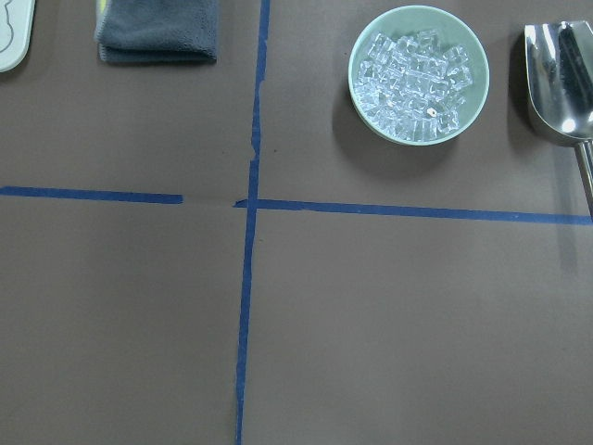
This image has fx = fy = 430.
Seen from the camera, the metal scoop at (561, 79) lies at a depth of 17.4 inches.
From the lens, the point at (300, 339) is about 17.4 inches away.
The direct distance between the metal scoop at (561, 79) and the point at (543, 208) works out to 5.3 inches.
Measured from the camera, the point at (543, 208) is 18.1 inches away.
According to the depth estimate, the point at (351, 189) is 17.8 inches from the camera.
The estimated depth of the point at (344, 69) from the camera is 18.1 inches.
